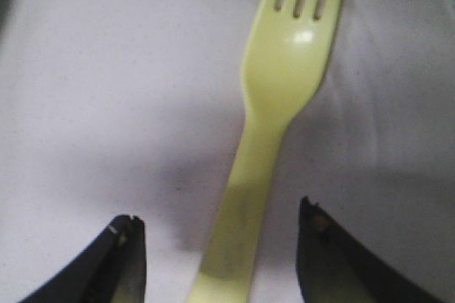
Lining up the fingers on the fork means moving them 21mm to the right and 46mm up.
